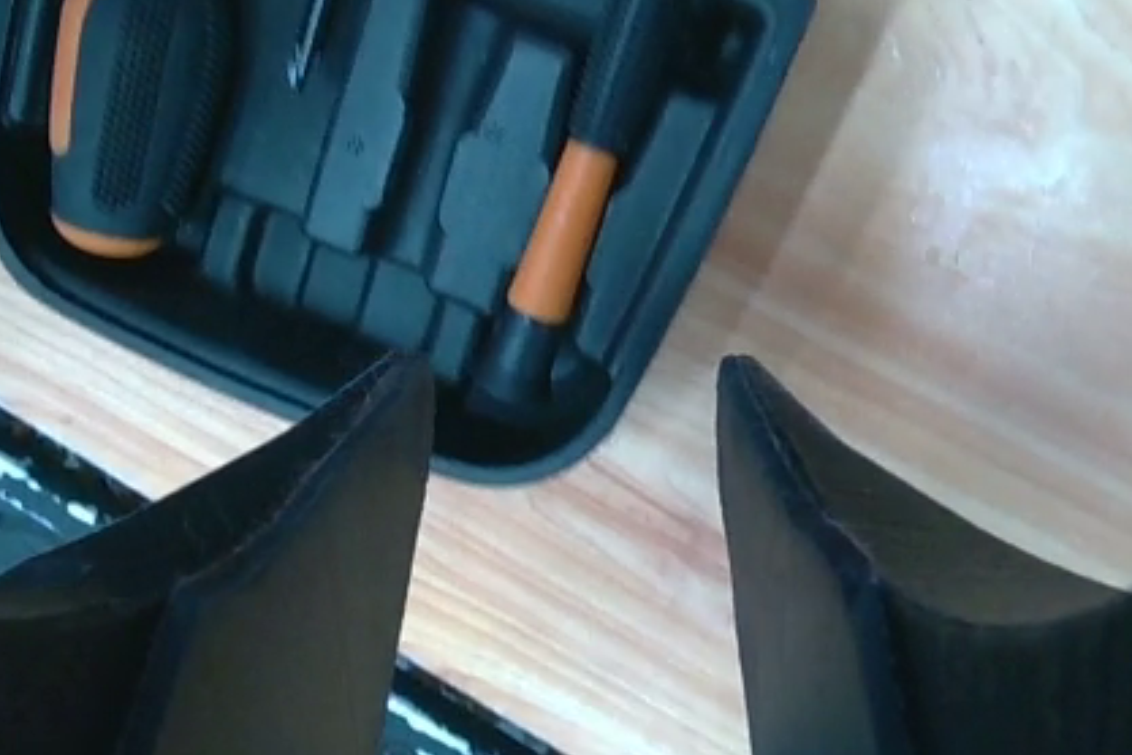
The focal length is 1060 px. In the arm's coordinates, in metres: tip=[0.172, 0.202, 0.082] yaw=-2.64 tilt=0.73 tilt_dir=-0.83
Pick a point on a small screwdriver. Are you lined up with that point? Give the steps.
Small screwdriver: at (639, 33)
Where the gripper would land if it went straight down: (628, 316)
Offset right in the image ≈ 0.002 m
Offset up in the image ≈ 0.049 m
Image right, in the arm's axes = (cos(yaw), sin(yaw)) = (cos(-2.64), sin(-2.64)) = (-0.877, -0.481)
Image up, in the arm's axes = (-sin(yaw), cos(yaw)) = (0.481, -0.877)
Move = offset right · image right + offset up · image up = 0.002 · (-0.877, -0.481) + 0.049 · (0.481, -0.877) = (0.022, -0.044) m
New position = tip + move = (0.172, 0.202) + (0.022, -0.044) = (0.194, 0.158) m
Length of the move = √(0.022² + (-0.044)²) = 0.049 m
Lined up (within 0.02 m)? 0.049 ≥ 0.02, so no
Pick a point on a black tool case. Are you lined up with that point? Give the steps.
Black tool case: at (362, 210)
Where the gripper would land if it went straight down: (628, 316)
Offset right in the image ≈ -0.053 m
Offset up in the image ≈ 0.016 m
Image right, in the arm's axes = (cos(yaw), sin(yaw)) = (cos(-2.64), sin(-2.64)) = (-0.877, -0.481)
Image up, in the arm's axes = (-sin(yaw), cos(yaw)) = (0.481, -0.877)
Move = offset right · image right + offset up · image up = -0.053 · (-0.877, -0.481) + 0.016 · (0.481, -0.877) = (0.054, 0.011) m
New position = tip + move = (0.172, 0.202) + (0.054, 0.011) = (0.226, 0.213) m
Length of the move = √(0.054² + 0.011²) = 0.055 m
Lined up (within 0.02 m)? 0.055 ≥ 0.02, so no
